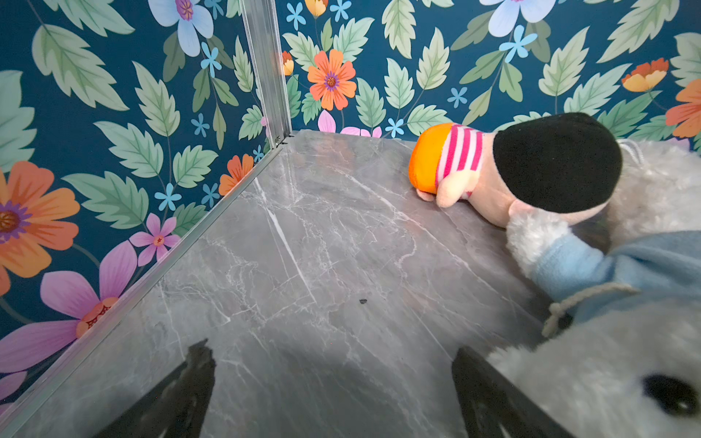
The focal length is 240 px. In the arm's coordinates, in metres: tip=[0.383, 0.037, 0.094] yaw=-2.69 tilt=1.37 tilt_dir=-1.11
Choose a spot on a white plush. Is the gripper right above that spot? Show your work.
White plush: at (582, 375)
Where the gripper would land: (342, 423)
Offset right in the picture ≈ 0.093 m
Offset up in the picture ≈ -0.005 m (measured in the arm's xy plane; from this camera angle, the point appears above the landing spot)
Picture right, in the arm's axes = (cos(yaw), sin(yaw)) = (cos(-2.69), sin(-2.69)) = (-0.900, -0.436)
Picture up, in the arm's axes = (-sin(yaw), cos(yaw)) = (0.436, -0.900)
Move = offset right × picture right + offset up × picture up = 0.093 × (-0.900, -0.436) + (-0.005) × (0.436, -0.900) = (-0.086, -0.036) m
Target = tip + move = (0.383, 0.037) + (-0.086, -0.036) = (0.297, 0.001) m
Distance to move = √((-0.086)² + (-0.036)²) = 0.093 m
Lined up (within 0.02 m)? 0.093 ≥ 0.02, so no
